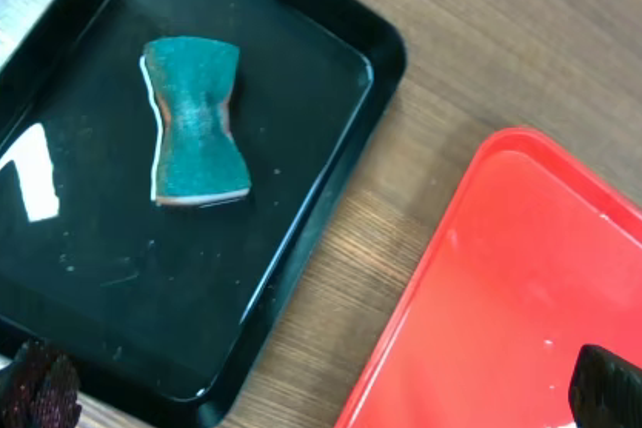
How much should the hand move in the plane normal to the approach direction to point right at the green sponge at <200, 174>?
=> Left by 0.068 m and down by 0.039 m
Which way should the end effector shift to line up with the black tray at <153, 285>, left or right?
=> Left
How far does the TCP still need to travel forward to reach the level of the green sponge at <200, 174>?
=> 0.185 m
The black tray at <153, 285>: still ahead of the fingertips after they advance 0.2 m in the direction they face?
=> No
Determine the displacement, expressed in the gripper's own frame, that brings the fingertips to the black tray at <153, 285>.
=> Left by 0.100 m, down by 0.104 m and forward by 0.170 m
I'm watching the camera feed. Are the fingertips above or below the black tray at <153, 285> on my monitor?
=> Below
